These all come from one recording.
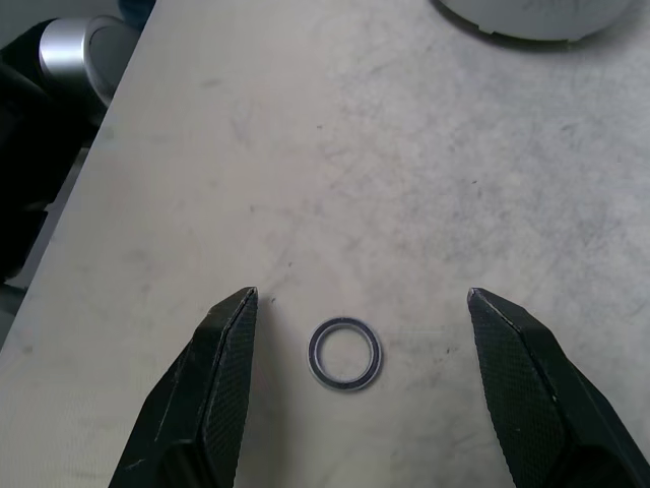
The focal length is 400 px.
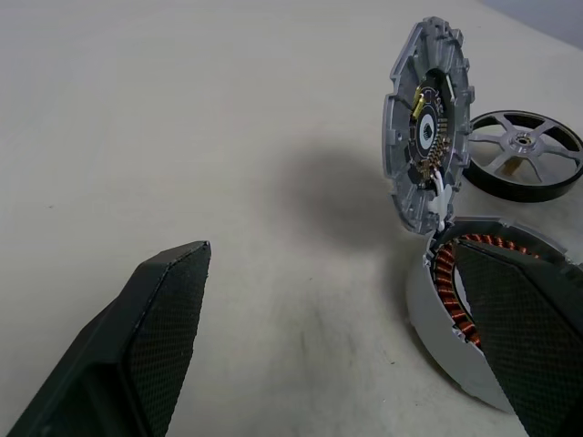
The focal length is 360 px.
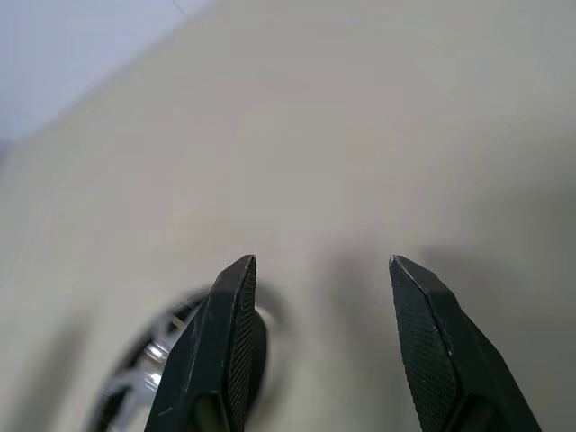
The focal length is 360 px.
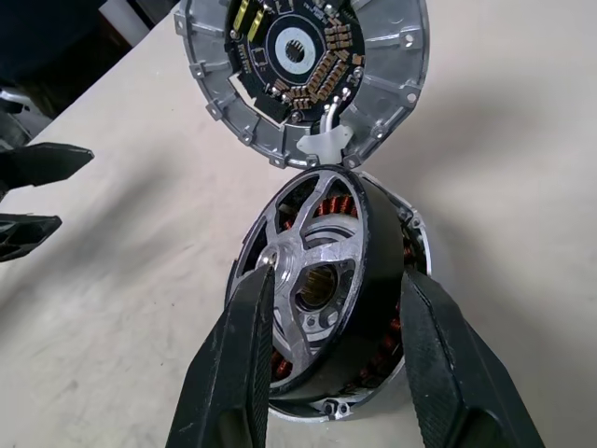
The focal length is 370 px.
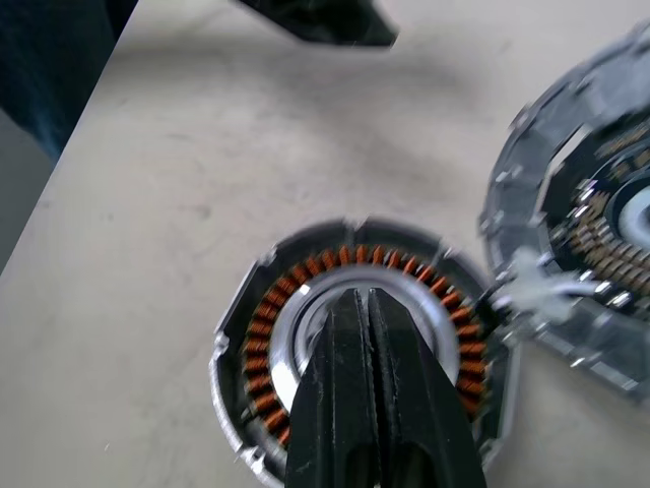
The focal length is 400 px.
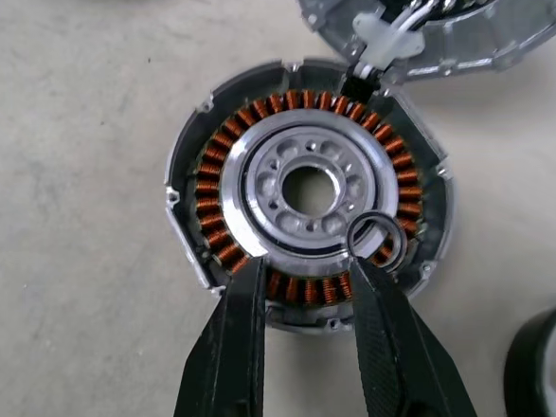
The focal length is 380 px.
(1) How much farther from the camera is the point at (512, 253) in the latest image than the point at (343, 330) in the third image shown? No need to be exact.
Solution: 3cm
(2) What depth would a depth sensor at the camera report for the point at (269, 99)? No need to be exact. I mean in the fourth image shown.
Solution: roughly 15cm
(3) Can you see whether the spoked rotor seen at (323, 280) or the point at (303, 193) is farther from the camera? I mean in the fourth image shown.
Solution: the point at (303, 193)
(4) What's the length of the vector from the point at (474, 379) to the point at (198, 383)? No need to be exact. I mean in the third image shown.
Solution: roughly 5cm
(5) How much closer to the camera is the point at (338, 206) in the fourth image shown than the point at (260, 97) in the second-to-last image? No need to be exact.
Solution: 11cm
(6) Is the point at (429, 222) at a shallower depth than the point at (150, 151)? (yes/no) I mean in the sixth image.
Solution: yes
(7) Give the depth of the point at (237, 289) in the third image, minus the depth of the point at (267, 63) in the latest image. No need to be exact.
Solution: -5cm
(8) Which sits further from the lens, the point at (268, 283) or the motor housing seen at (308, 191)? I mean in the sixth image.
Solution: the motor housing seen at (308, 191)
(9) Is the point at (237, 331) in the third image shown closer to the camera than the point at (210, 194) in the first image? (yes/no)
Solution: yes
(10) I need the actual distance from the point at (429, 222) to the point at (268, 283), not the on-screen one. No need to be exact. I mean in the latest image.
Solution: roughly 6cm
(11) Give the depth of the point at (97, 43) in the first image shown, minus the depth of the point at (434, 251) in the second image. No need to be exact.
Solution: 15cm
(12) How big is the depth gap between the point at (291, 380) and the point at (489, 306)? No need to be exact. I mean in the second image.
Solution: roughly 4cm
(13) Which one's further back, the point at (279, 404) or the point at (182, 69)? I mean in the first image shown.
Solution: the point at (182, 69)
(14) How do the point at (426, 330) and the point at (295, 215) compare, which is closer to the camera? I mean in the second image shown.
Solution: the point at (426, 330)
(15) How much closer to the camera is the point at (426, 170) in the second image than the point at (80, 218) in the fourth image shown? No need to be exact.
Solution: 21cm
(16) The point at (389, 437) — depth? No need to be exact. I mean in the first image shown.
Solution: roughly 10cm
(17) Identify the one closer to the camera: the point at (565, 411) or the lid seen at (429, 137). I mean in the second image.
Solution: the point at (565, 411)
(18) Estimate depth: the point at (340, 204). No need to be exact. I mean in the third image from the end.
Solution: roughly 12cm
